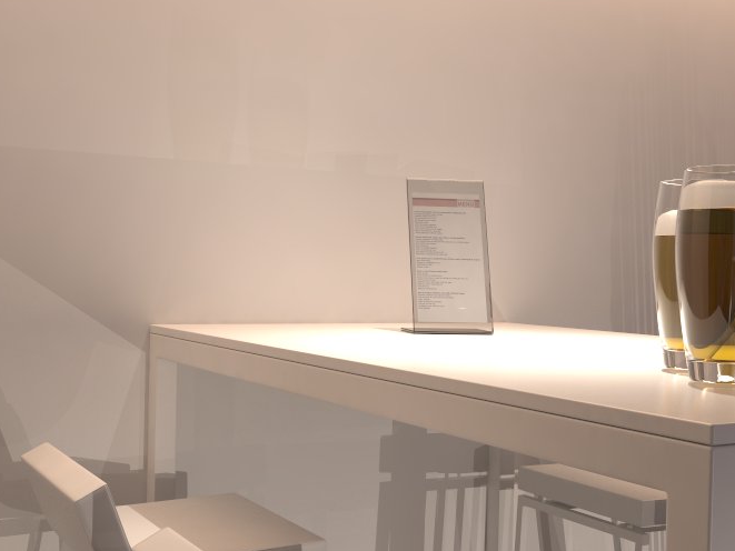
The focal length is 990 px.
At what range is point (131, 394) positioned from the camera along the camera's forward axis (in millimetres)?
2136

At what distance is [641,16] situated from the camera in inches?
115

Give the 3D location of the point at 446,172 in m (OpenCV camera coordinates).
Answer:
(0.20, -0.27, 2.56)

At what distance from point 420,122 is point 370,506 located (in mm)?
974

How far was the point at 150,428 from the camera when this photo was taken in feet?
7.02

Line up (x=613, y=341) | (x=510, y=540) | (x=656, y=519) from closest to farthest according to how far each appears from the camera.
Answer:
(x=613, y=341), (x=656, y=519), (x=510, y=540)

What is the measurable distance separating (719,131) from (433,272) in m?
1.44

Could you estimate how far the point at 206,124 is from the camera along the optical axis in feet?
7.28

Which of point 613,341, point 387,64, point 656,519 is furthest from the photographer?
point 387,64

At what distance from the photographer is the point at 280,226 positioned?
91.3 inches

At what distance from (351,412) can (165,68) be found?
3.06 ft

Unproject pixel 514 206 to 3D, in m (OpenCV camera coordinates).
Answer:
(0.39, -0.19, 2.68)

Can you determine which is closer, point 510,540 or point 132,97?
point 132,97

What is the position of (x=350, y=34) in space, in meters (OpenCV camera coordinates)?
(-0.04, -0.59, 2.41)

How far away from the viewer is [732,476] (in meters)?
0.89

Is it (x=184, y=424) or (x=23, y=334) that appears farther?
(x=184, y=424)

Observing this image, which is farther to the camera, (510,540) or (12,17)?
(510,540)

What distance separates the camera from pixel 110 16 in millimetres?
2100

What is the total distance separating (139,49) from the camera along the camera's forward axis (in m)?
2.13

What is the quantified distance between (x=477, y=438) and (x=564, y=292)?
1684 mm

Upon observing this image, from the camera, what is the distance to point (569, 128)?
2778 mm

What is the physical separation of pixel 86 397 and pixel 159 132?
0.60 m

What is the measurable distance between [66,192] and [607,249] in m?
1.55
